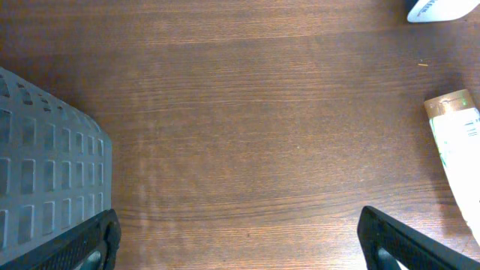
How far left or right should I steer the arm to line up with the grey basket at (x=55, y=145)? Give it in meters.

left by 0.169 m

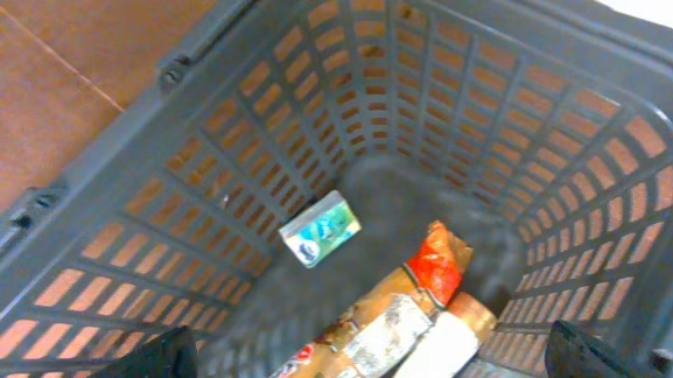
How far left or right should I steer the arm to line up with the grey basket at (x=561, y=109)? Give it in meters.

right by 0.123 m

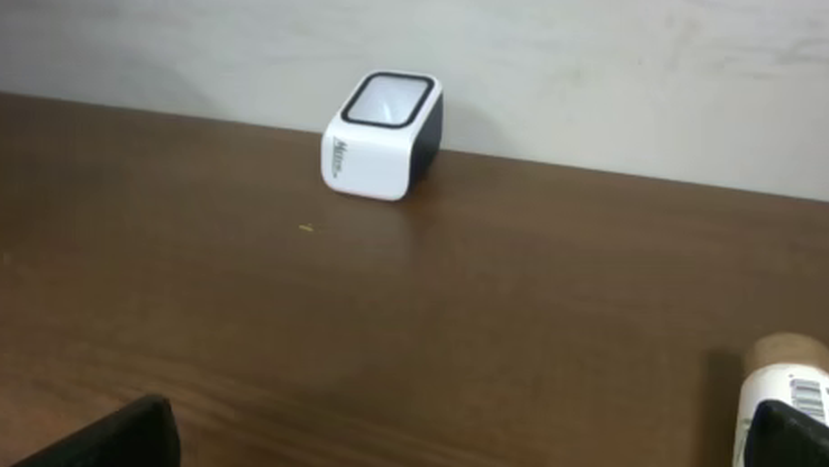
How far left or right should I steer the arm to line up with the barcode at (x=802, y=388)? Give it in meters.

right by 0.164 m

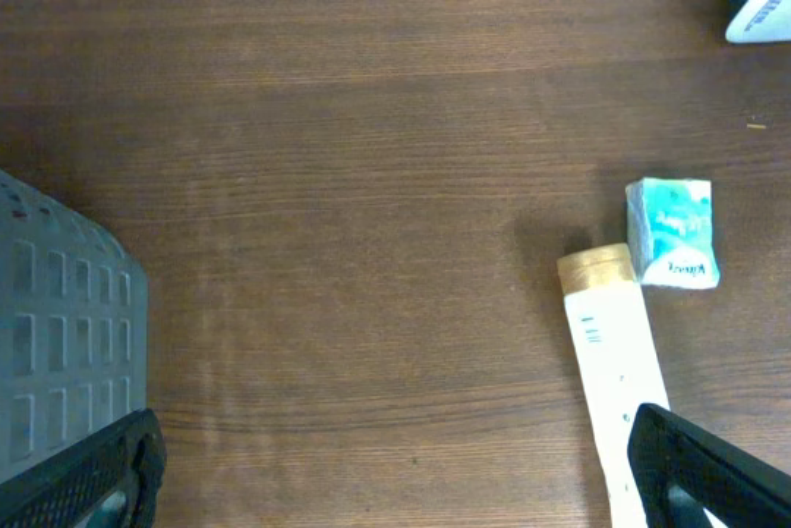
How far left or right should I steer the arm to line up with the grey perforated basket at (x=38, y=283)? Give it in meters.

left by 0.170 m

